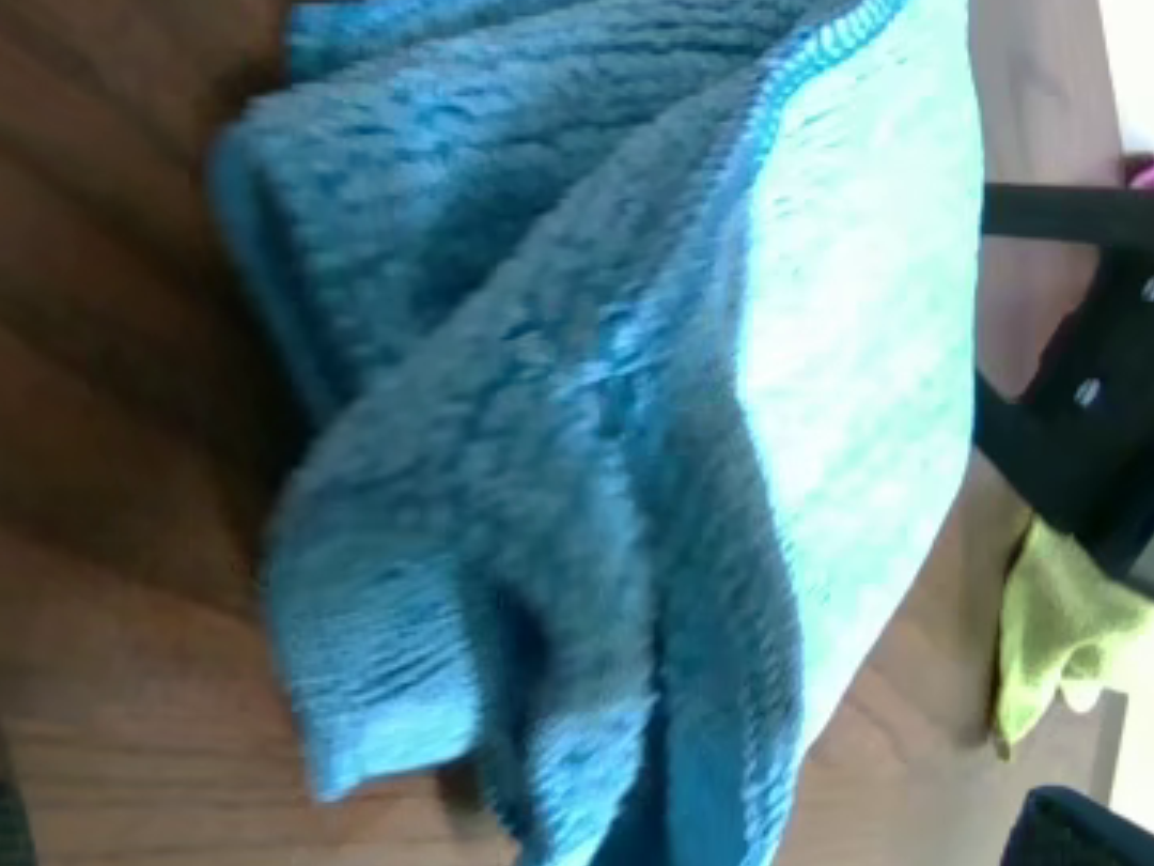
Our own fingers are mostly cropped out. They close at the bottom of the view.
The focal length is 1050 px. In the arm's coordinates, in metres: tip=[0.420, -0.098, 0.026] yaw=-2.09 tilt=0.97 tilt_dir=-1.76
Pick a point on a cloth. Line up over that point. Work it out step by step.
Cloth: pixel (601, 184)
Spot straight below the gripper: (214, 727)
Error right in the picture ≈ 0.024 m
Error up in the picture ≈ 0.060 m
Picture right, in the arm's axes = (cos(yaw), sin(yaw)) = (cos(-2.09), sin(-2.09)) = (-0.496, -0.868)
Picture up, in the arm's axes = (-sin(yaw), cos(yaw)) = (0.868, -0.496)
Move = error right × picture right + error up × picture up = 0.024 × (-0.496, -0.868) + 0.060 × (0.868, -0.496) = (0.040, -0.051) m
New position = tip + move = (0.420, -0.098) + (0.040, -0.051) = (0.460, -0.149) m
Length of the move = √(0.040² + (-0.051)²) = 0.065 m
Already lined up (within 0.02 m)? 0.065 ≥ 0.02, so no
